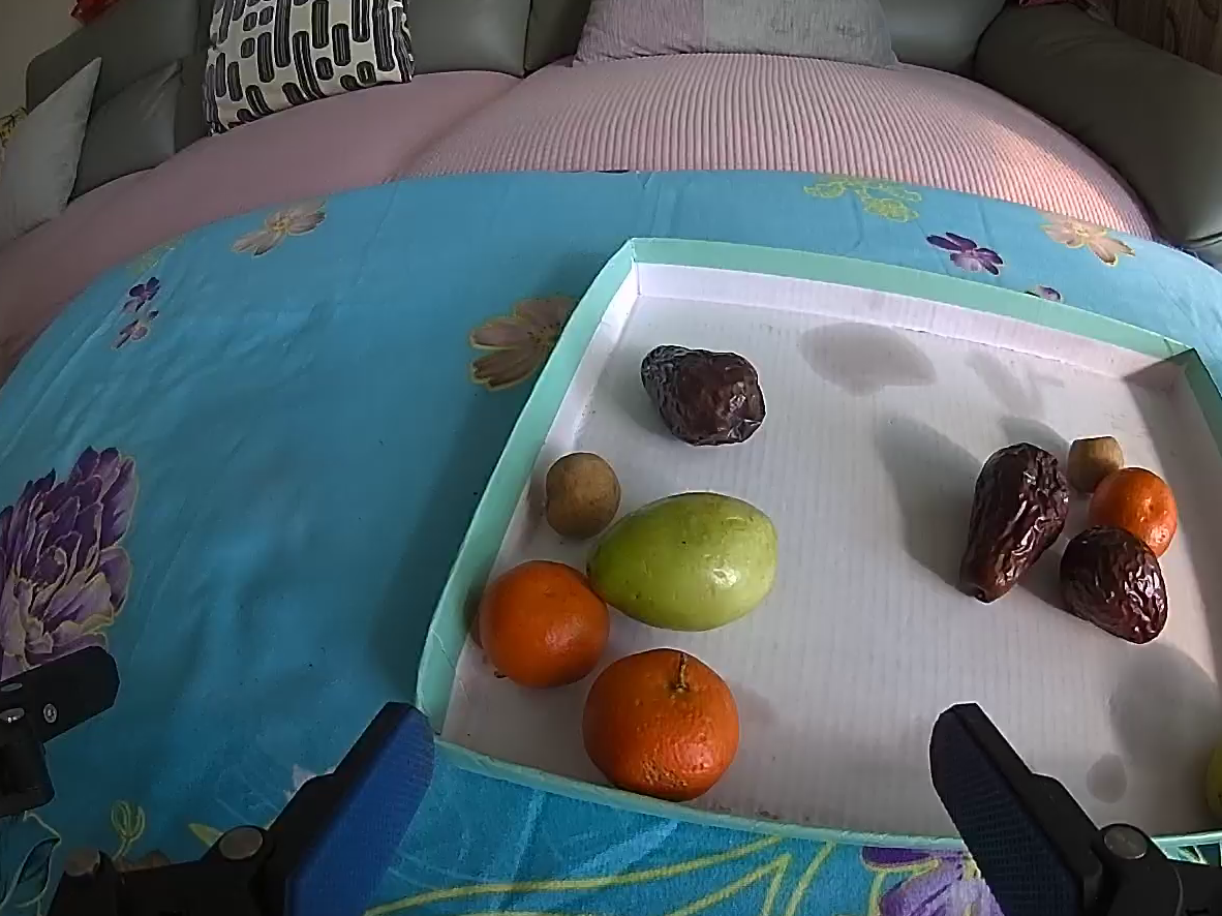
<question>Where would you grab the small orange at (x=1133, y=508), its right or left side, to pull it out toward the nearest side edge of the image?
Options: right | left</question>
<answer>right</answer>
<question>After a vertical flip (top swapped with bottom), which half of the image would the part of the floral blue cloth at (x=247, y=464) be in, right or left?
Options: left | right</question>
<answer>left</answer>
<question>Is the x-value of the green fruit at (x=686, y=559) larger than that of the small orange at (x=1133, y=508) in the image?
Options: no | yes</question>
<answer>no</answer>
